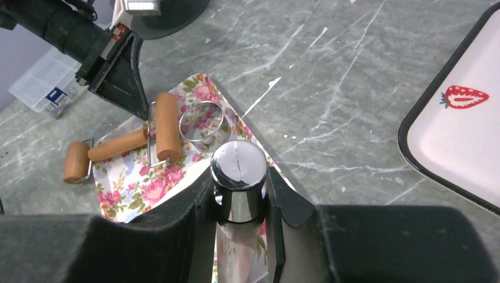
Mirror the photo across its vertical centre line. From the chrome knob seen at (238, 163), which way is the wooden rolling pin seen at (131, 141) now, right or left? right
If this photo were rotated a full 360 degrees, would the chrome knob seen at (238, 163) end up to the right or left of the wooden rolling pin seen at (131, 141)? right
